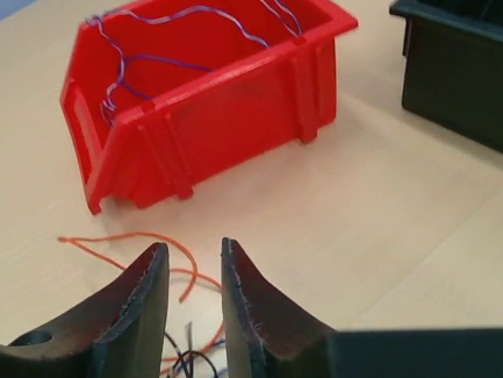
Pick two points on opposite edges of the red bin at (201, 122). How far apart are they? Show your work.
True span ~ 19.0 cm
Opposite edges: (72, 137), (353, 17)
Apparent span = sqrt((353 - 72)**2 + (137 - 17)**2) = 306 px
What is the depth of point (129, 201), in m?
0.307
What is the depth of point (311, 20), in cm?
27.0
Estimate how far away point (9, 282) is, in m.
0.287
